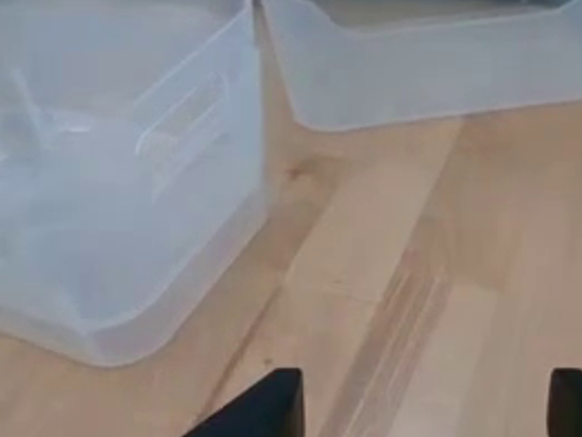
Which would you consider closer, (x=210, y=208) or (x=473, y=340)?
(x=473, y=340)

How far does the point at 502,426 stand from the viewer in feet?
0.812

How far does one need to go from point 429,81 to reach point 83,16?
176 millimetres

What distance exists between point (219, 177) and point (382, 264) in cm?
8.1

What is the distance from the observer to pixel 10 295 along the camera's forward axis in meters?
0.294

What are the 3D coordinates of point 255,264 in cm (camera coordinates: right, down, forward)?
(-1.6, 2.1, 33.4)

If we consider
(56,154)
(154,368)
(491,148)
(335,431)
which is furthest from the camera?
(56,154)

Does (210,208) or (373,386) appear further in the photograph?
(210,208)

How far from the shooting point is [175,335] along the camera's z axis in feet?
1.007

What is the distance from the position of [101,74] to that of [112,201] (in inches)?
5.81

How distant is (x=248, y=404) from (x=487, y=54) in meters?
0.325

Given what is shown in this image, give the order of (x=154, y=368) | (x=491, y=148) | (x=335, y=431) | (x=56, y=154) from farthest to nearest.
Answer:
(x=56, y=154) → (x=491, y=148) → (x=154, y=368) → (x=335, y=431)

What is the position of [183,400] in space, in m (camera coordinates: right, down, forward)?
(-0.041, 0.071, 0.280)

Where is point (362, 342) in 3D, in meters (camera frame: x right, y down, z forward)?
(0.029, 0.050, 0.288)

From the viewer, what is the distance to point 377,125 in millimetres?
409

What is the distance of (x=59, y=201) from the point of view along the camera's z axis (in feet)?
1.279

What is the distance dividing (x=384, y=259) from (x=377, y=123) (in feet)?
0.357

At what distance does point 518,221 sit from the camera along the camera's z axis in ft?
1.083

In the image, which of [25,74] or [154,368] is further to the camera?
[25,74]

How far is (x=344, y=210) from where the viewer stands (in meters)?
0.356

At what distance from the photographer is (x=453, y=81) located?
388mm

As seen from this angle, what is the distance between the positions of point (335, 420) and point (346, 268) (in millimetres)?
81

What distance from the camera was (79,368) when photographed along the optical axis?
11.83 inches
